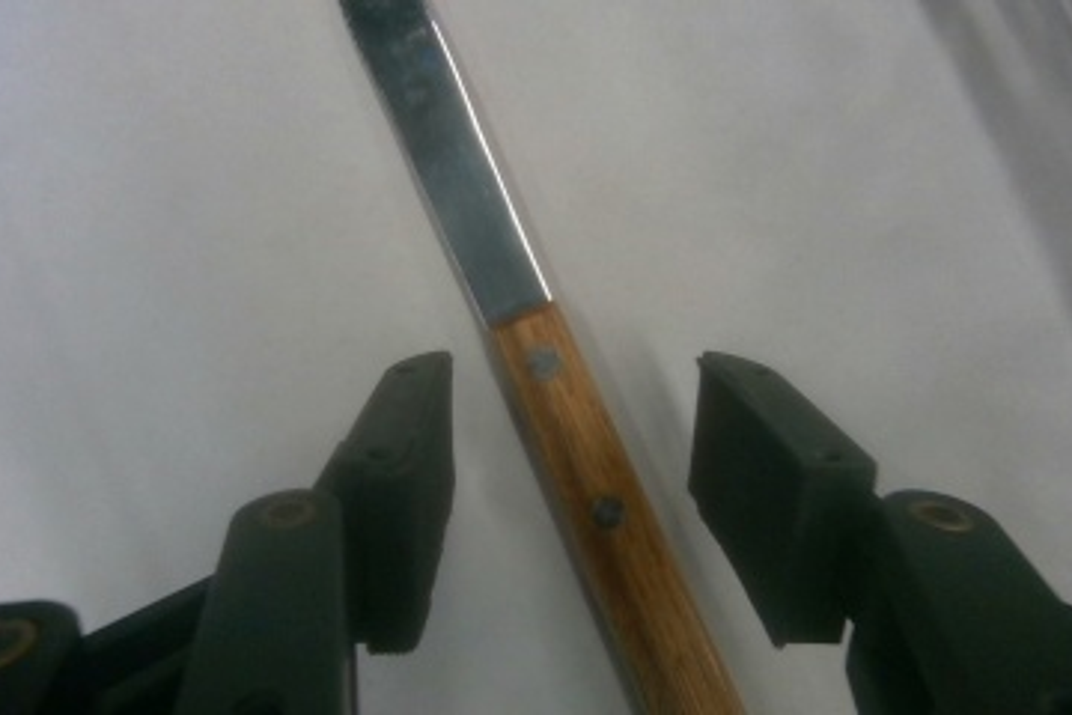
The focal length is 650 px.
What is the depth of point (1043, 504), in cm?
12.1
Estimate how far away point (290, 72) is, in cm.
12.6
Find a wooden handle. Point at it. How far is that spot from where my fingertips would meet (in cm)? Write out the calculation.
Where the fingertips would meet: pixel (568, 395), depth ≈ 11.2 cm
Wooden handle: pixel (629, 573), depth ≈ 11.1 cm
Forward = object depth - fingertip depth = 11.1 - 11.2 = -0.1 cm
Right of the fingertips ≈ 1.0 cm
Down from the fingertips ≈ 3.0 cm
Distance = √(forward² + right² + down²) = √((-0.1)² + 1.0² + 3.0²) = 3.2 cm
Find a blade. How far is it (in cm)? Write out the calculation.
Pixel: (415, 72)
Edges: (413, 166), (484, 135)
Span in pixels = √((484 - 413)² + (166 - 135)²) = 77 px
Actual span ≈ 1.5 cm
Depth = focal length · actual span / span in pixels = 650 · 1.5 / 77 = 12.7 cm
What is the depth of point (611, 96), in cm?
12.6
